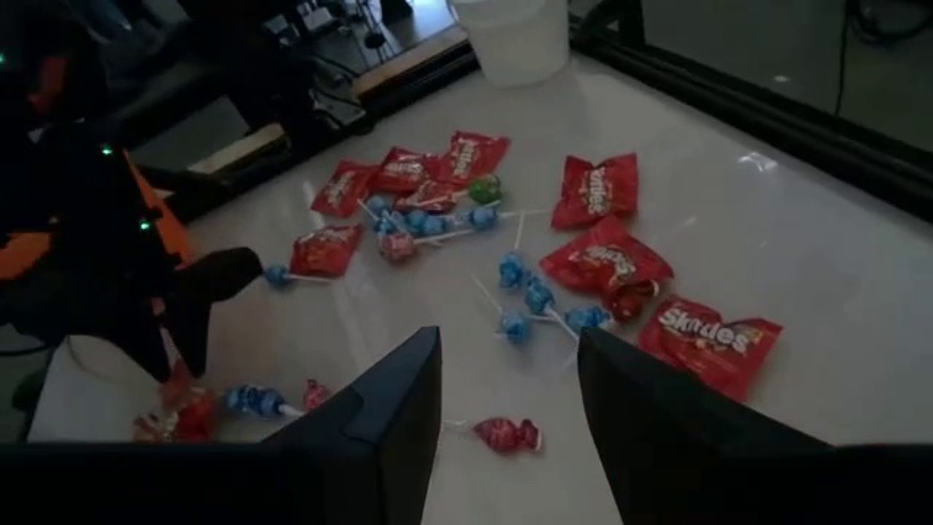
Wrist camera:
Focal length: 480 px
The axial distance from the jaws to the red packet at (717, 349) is 15.1 cm.
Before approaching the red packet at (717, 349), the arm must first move 13.7 cm to the right and 9.0 cm down.
